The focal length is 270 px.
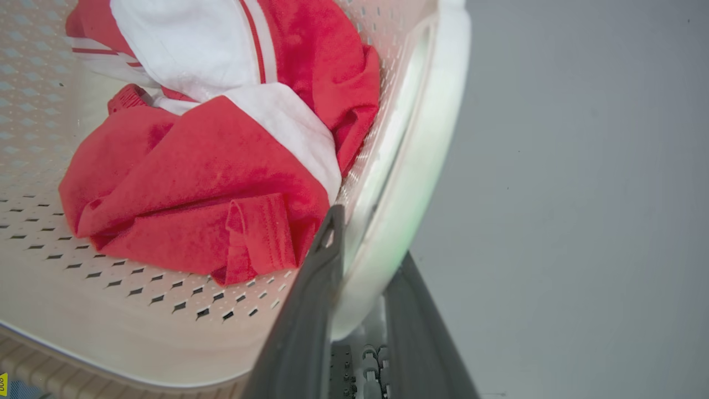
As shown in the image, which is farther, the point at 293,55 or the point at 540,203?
the point at 540,203

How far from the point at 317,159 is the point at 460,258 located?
0.231 meters

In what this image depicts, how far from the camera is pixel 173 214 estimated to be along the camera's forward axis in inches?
6.69

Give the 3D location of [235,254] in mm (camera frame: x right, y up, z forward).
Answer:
(-77, -38, 175)

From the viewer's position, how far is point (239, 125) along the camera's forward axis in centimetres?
17.2

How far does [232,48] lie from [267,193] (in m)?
0.117

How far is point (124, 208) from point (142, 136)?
0.165ft

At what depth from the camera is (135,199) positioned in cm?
16.3

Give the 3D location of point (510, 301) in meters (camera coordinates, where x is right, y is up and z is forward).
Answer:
(0.193, -0.129, 0.328)

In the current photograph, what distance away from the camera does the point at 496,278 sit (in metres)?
0.327

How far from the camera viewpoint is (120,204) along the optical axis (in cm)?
16.2

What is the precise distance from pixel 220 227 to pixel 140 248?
52 mm

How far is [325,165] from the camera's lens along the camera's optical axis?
0.191 meters

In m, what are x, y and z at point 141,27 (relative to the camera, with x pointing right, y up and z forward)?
(-0.166, 0.132, 0.205)

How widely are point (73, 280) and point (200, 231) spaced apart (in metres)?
0.077

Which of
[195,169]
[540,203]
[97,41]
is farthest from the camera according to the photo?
[540,203]

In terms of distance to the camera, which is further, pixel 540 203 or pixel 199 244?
pixel 540 203

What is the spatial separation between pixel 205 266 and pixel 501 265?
0.317m

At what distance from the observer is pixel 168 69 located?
20.0 cm

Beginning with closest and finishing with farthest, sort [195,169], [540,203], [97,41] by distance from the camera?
[195,169]
[97,41]
[540,203]

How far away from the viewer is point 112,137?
17.9 centimetres

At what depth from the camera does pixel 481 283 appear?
32.8cm

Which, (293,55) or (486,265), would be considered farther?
(486,265)
